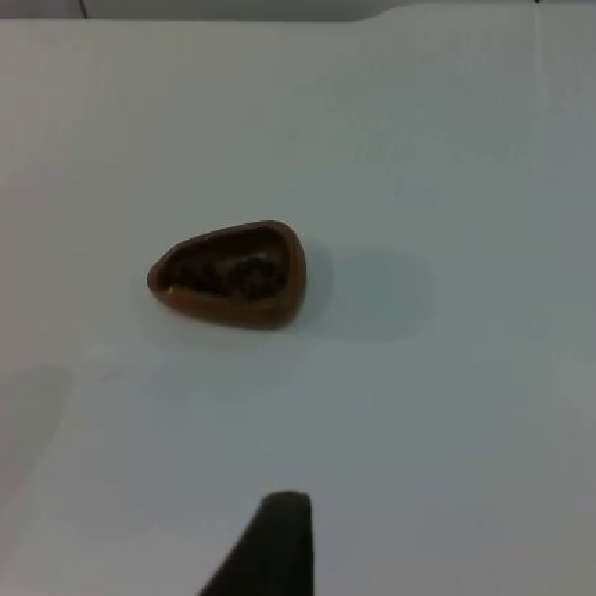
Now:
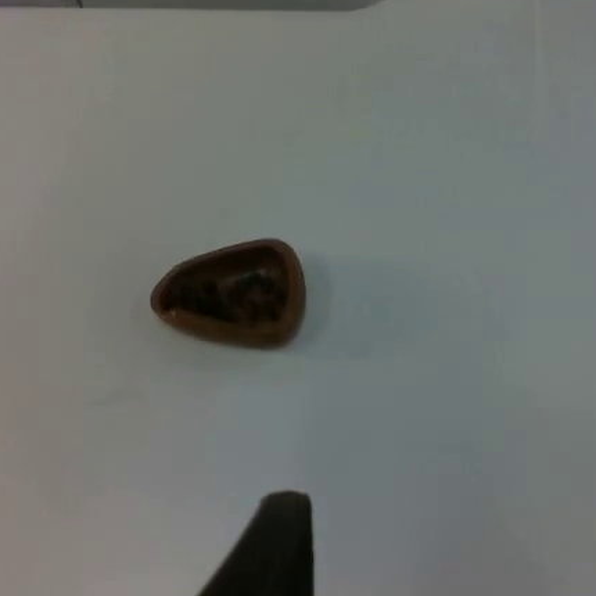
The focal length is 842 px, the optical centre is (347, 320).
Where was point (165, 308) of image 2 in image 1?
[162, 286]
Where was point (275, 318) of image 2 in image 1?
[273, 295]
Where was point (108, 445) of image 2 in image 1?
[98, 422]
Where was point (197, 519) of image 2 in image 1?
[189, 495]
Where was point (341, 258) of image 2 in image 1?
[343, 244]
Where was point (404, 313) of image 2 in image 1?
[407, 297]
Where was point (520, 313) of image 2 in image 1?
[527, 297]
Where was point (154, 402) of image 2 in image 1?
[148, 381]
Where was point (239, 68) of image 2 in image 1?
[242, 71]
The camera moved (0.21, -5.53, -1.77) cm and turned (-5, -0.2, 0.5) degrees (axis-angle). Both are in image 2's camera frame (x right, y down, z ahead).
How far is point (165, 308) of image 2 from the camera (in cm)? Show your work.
In image 1: (162, 286)
Lens distortion: small
With the camera's turn undone = (162, 286) rotated by (5, 0.2, -0.5) degrees = (163, 214)
Parallax in y = 214 - 308 = -94 px
Pixels from centre = 214 - 320 = -106 px
Depth = (focal length * move down - pixels from centre * move ahead) / parallax = (842 * (-5.53) - (-106) * (-1.77)) / (-94) = (-4656.26 - 187.62) / (-94) = -4843.88 / (-94) = 51.5 cm
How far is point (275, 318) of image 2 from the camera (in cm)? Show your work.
In image 1: (273, 295)
Lens distortion: small
With the camera's turn undone = (273, 295) rotated by (5, 0.2, -0.5) degrees = (275, 222)
Parallax in y = 222 - 318 = -96 px
Pixels from centre = 222 - 320 = -98 px
Depth = (focal length * move down - pixels from centre * move ahead) / parallax = (842 * (-5.53) - (-98) * (-1.77)) / (-96) = (-4656.26 - 173.46) / (-96) = -4829.72 / (-96) = 50.3 cm
